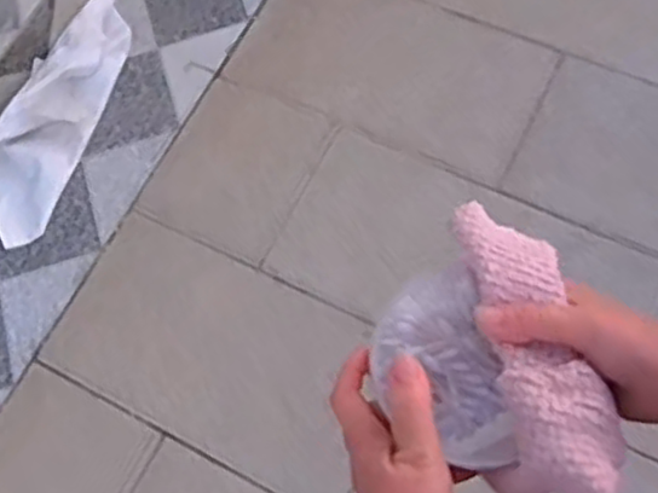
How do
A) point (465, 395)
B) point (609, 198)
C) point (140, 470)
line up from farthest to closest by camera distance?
1. point (609, 198)
2. point (140, 470)
3. point (465, 395)

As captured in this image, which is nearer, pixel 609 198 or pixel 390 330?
pixel 390 330

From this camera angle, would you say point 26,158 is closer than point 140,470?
No

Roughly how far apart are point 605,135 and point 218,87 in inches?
26.47

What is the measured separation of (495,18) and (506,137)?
263mm

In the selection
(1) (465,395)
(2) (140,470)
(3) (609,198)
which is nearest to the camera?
(1) (465,395)

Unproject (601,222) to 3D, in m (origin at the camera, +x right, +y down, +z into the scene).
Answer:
(0.435, -0.038, 1.369)

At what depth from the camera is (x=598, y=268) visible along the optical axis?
1334 mm

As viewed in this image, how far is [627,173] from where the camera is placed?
1.388 m

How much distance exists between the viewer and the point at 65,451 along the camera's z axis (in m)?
1.264

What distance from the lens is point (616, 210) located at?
4.497 feet

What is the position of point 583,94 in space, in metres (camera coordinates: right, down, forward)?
(0.431, -0.259, 1.446)

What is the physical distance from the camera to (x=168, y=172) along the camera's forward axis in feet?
4.684

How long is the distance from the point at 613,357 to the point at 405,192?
101.7cm

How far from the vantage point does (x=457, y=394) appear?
0.460 m

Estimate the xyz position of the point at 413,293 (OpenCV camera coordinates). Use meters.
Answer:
(0.049, 0.028, 0.501)

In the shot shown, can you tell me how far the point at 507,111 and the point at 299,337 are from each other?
20.80 inches

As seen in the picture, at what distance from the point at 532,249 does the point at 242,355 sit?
0.909 metres

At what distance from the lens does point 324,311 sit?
1.329m

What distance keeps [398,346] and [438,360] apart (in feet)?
0.077

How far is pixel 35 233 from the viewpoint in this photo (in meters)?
1.391

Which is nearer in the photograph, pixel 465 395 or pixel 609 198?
pixel 465 395

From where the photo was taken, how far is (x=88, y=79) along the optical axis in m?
1.473
